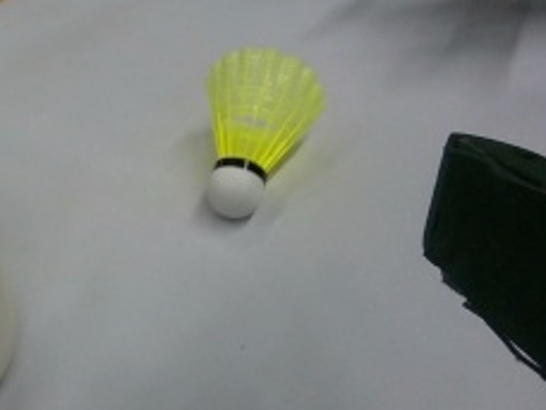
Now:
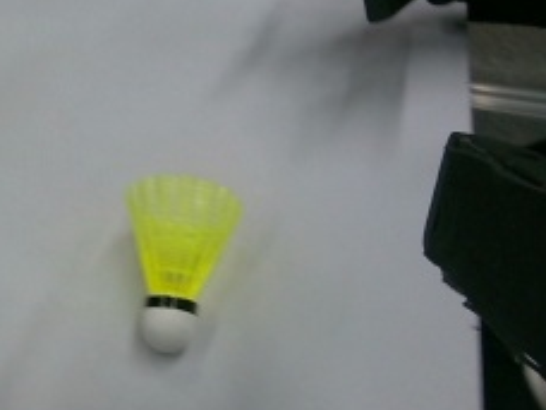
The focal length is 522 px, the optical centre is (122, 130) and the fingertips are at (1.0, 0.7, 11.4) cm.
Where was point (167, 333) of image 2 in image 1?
[233, 190]
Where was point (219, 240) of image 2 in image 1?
[298, 118]
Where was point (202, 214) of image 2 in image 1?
[283, 88]
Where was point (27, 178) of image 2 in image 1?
[110, 84]
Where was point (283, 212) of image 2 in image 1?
[368, 126]
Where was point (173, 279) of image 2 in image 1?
[247, 144]
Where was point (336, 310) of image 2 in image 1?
[416, 206]
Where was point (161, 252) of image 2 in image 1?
[237, 119]
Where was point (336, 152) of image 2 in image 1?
[433, 85]
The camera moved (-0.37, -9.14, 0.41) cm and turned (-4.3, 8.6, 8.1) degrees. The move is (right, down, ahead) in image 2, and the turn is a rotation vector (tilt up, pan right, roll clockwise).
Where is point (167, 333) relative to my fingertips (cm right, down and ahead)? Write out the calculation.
Same point in image 1: (233, 190)
Lens distortion: small
Corrected for the turn = (233, 190) rotated by (4.3, -8.6, -8.1) degrees = (157, 139)
Parallax in y = 139 - 333 = -194 px
Pixels from centre = 139 - 130 = 9 px
Depth = (focal length * move down - pixels from centre * move ahead) / parallax = (522 * (-9.14) - 9 * 0.41) / (-194) = (-4771.08 - 3.69) / (-194) = -4774.77 / (-194) = 24.6 cm
Right of the camera = (x - centre x) * depth / focal length = (167 - 122) * 24.6 / 522 = 2.1 cm
Down from the camera = (y - centre y) * depth / focal length = (333 - 130) * 24.6 / 522 = 9.6 cm
From the fingertips = (right, down, depth) - fingertips = (2.1, 9.6, 24.6) - (1.0, 0.7, 11.4) = (1.1, 8.9, 13.2) cm
Would closing now pinch that exact spot? no
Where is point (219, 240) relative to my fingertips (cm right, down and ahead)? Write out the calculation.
Same point in image 1: (298, 118)
Lens distortion: small
Corrected for the turn = (298, 118) rotated by (4.3, -8.6, -8.1) degrees = (209, 61)
Parallax in y = 61 - 240 = -179 px
Pixels from centre = 61 - 130 = -69 px
Depth = (focal length * move down - pixels from centre * move ahead) / parallax = (522 * (-9.14) - (-69) * 0.41) / (-179) = (-4771.08 - (-28.29)) / (-179) = -4742.79 / (-179) = 26.5 cm
Right of the camera = (x - centre x) * depth / focal length = (219 - 122) * 26.5 / 522 = 4.9 cm
Down from the camera = (y - centre y) * depth / focal length = (240 - 130) * 26.5 / 522 = 5.6 cm
From the fingertips = (right, down, depth) - fingertips = (4.9, 5.6, 26.5) - (1.0, 0.7, 11.4) = (3.9, 4.9, 15.1) cm
Would closing now pinch that exact spot? no
